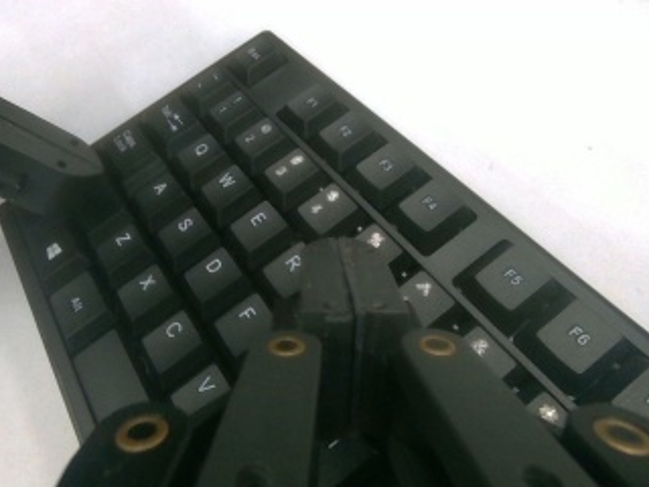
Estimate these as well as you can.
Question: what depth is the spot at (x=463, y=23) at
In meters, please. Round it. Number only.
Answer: 0.19

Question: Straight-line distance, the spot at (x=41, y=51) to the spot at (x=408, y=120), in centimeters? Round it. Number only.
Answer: 20

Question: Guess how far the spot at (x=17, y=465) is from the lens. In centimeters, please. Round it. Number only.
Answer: 13

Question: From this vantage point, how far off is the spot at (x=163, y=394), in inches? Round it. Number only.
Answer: 5

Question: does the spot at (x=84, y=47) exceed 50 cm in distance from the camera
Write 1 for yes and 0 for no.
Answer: 0

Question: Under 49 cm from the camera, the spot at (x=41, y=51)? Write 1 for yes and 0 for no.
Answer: 1

